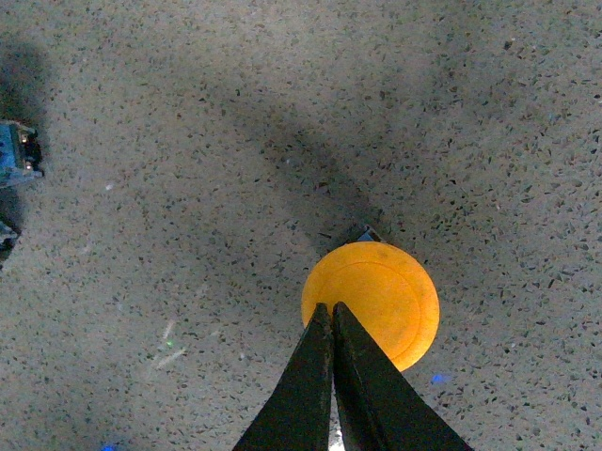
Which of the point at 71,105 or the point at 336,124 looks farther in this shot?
the point at 71,105

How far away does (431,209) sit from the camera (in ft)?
0.545

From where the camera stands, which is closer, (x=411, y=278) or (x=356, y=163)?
(x=411, y=278)

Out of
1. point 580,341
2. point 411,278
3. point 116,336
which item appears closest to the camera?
point 411,278

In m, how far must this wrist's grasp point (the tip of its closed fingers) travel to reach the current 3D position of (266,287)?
0.089

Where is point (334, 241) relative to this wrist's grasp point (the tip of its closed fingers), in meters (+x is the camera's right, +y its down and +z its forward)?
(0.008, -0.017, 0.075)

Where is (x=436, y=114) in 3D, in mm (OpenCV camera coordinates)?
(60, -52, 166)

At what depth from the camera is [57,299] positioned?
8.58 inches

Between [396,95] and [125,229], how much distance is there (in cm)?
15.7

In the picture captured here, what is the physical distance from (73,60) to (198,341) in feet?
0.576

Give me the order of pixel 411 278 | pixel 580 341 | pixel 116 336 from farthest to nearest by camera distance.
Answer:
pixel 116 336, pixel 580 341, pixel 411 278

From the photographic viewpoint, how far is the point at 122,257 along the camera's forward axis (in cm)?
20.6

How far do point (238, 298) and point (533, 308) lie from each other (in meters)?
0.134

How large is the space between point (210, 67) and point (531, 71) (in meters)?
0.150

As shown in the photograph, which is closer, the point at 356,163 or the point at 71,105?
the point at 356,163

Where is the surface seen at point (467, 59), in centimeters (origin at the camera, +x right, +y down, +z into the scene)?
(7.3, -7.5, 16.3)

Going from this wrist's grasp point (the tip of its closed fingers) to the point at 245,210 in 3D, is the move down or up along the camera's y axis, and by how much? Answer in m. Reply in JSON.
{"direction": "up", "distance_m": 0.032}

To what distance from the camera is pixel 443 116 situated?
165 millimetres

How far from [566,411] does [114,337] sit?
0.222m

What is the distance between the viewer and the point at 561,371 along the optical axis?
15.4cm

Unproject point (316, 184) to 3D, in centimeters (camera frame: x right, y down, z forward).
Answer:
(0.7, -2.2, 17.9)

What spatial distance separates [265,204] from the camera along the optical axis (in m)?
0.186

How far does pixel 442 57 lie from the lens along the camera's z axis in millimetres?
166

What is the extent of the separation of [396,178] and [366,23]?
7.4 cm

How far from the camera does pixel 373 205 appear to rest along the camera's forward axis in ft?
0.564

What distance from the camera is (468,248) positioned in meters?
0.162

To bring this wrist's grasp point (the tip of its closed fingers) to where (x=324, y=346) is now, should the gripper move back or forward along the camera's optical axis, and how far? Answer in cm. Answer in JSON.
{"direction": "back", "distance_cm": 2.1}
